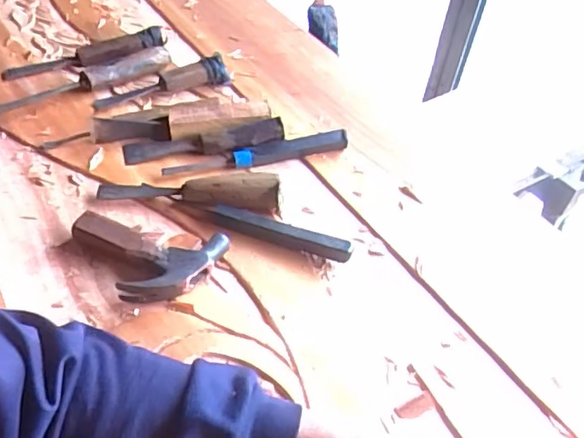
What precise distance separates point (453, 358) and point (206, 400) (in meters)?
0.27

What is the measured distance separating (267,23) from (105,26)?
258 millimetres

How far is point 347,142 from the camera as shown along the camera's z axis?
2.257 feet

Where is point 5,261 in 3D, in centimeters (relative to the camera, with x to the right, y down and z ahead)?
(-28.5, 4.2, 54.5)

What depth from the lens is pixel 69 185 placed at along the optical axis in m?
0.62

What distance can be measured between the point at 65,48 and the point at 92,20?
90 mm

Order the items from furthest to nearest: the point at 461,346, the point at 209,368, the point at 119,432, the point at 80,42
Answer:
the point at 80,42 → the point at 461,346 → the point at 209,368 → the point at 119,432

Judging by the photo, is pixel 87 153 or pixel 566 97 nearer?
pixel 87 153

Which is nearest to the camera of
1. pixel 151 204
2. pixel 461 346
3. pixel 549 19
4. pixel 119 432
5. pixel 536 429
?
pixel 119 432

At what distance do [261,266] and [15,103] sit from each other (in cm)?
40.2

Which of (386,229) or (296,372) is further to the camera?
(386,229)

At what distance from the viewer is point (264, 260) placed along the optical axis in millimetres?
564

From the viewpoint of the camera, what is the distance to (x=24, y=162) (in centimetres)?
64.4

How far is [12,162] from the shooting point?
0.64 meters

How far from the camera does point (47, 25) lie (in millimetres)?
857

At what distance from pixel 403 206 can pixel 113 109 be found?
39.3 cm

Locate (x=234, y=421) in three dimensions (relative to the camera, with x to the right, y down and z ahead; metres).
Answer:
(-0.033, 0.116, 0.315)

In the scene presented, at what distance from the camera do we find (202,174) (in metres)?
0.64

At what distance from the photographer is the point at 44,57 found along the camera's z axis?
79.5cm

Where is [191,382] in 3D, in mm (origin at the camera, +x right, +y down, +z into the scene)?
(-61, 99, 332)

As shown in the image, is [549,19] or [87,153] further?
[549,19]

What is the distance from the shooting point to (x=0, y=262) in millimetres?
546

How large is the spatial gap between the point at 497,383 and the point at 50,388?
1.216ft
